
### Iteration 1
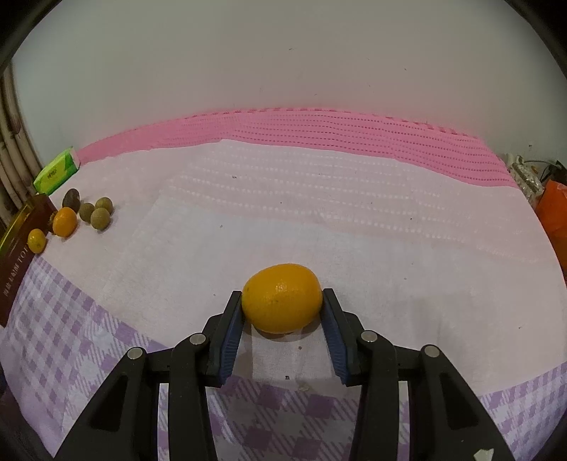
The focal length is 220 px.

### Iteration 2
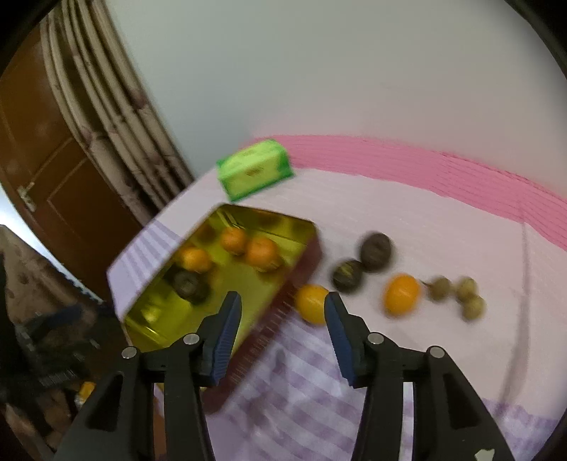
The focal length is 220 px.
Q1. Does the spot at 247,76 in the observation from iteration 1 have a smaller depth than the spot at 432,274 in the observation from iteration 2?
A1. No

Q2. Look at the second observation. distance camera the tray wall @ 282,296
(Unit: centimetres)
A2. 19.6 cm

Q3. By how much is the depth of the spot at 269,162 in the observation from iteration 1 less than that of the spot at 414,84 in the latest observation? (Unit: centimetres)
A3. 3.8 cm

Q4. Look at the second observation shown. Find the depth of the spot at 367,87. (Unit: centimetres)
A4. 33.0 cm

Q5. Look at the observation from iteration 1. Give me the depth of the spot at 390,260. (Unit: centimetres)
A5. 14.1 cm

